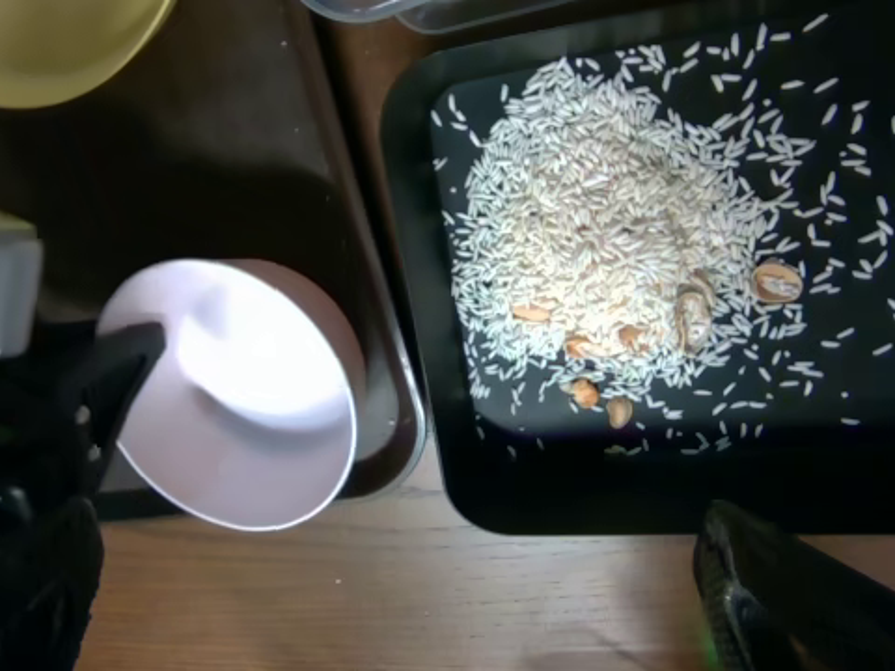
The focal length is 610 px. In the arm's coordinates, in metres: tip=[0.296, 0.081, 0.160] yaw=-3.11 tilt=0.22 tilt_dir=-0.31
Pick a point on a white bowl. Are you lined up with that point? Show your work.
White bowl: at (239, 431)
Going straight down, the gripper lands at: (476, 276)
Gap right in the picture ≈ -0.108 m
Gap up in the picture ≈ -0.080 m
Picture right, in the arm's axes = (cos(yaw), sin(yaw)) = (cos(-3.11), sin(-3.11)) = (-1.000, -0.032)
Picture up, in the arm's axes = (-sin(yaw), cos(yaw)) = (0.032, -1.000)
Move = gap right × picture right + gap up × picture up = -0.108 × (-1.000, -0.032) + (-0.080) × (0.032, -1.000) = (0.105, 0.083) m
Goal = tip + move = (0.296, 0.081) + (0.105, 0.083) = (0.401, 0.164) m
Length of the move = √(0.105² + 0.083²) = 0.134 m
Lined up (within 0.02 m)? 0.134 ≥ 0.02, so no
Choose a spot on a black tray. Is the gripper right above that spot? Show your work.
Black tray: at (890, 474)
Going straight down, the gripper lands at: (476, 276)
Gap right in the picture ≈ 0.166 m
Gap up in the picture ≈ -0.068 m
Picture right, in the arm's axes = (cos(yaw), sin(yaw)) = (cos(-3.11), sin(-3.11)) = (-1.000, -0.032)
Picture up, in the arm's axes = (-sin(yaw), cos(yaw)) = (0.032, -1.000)
Move = gap right × picture right + gap up × picture up = 0.166 × (-1.000, -0.032) + (-0.068) × (0.032, -1.000) = (-0.168, 0.063) m
Goal = tip + move = (0.296, 0.081) + (-0.168, 0.063) = (0.128, 0.144) m
Length of the move = √((-0.168)² + 0.063²) = 0.179 m
Lined up (within 0.02 m)? 0.179 ≥ 0.02, so no
